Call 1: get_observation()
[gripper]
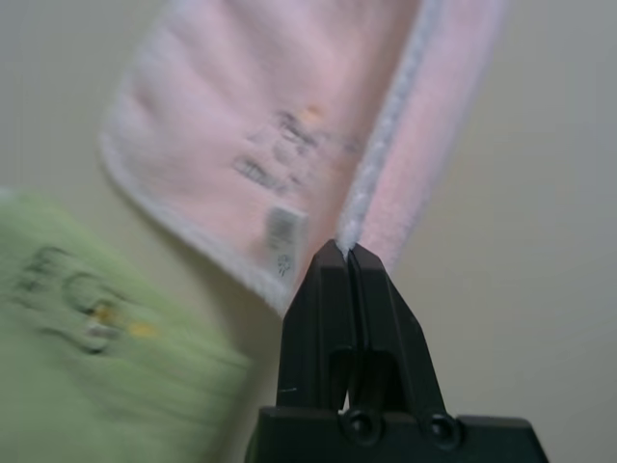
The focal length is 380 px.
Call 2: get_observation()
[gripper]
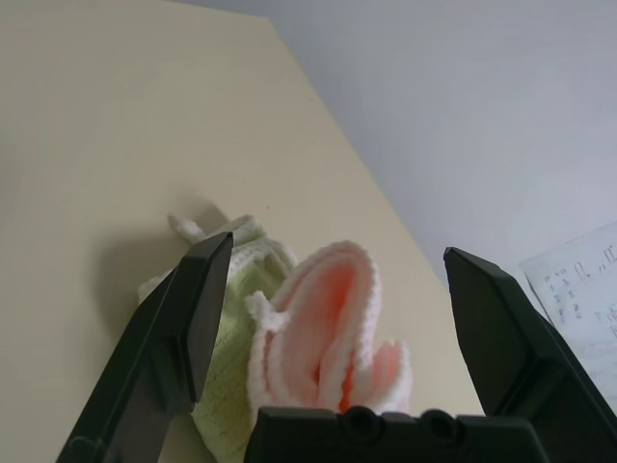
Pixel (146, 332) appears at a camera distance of 7.6 centimeters.
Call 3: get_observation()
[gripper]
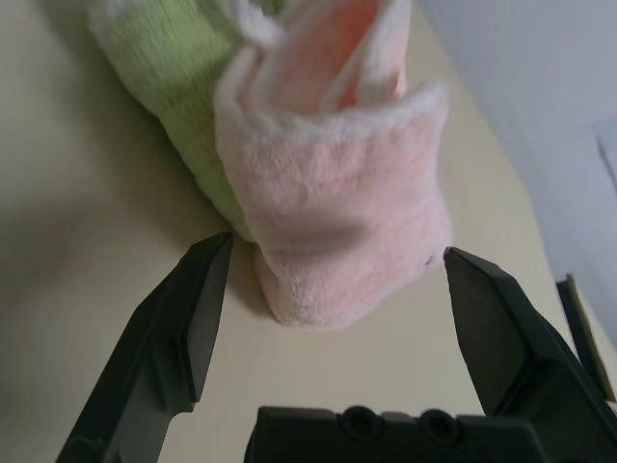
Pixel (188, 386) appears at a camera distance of 8.3 centimeters.
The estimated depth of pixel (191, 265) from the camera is 9.7 centimeters.
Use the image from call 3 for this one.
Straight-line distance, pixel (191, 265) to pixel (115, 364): 3.2 centimeters.
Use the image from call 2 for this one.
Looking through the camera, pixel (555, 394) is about 7.6 centimeters away.
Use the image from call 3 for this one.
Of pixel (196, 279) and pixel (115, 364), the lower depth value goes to pixel (115, 364).
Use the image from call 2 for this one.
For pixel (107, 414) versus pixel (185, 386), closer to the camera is pixel (107, 414).
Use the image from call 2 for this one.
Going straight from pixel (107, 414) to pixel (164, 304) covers 2.7 centimeters.
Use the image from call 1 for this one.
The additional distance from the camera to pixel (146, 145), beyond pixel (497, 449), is 14.7 centimeters.
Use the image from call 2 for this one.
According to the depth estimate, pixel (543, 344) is 7.8 centimeters from the camera.
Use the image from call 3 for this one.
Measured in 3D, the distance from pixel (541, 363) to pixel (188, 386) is 7.3 centimeters.
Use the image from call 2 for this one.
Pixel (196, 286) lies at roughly 8.8 centimeters from the camera.
